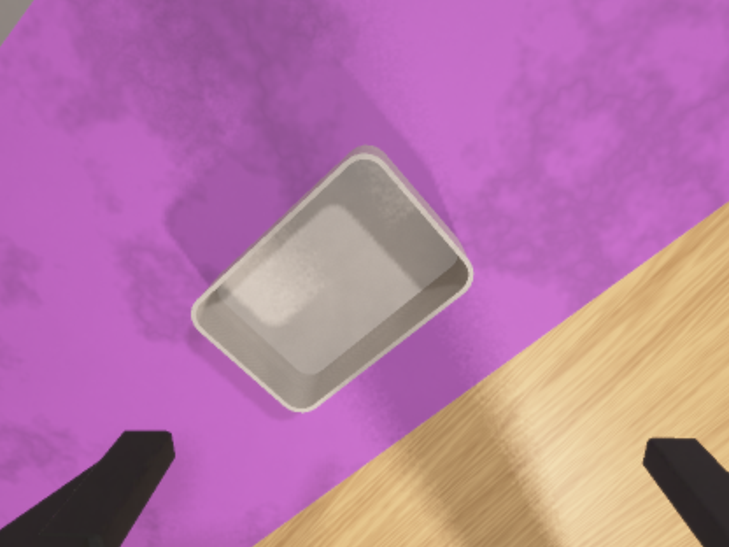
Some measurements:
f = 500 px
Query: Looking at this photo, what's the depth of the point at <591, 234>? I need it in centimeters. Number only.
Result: 28.6
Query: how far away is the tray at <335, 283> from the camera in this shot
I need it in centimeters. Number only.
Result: 29.8
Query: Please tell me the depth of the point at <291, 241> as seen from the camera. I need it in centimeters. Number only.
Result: 29.0
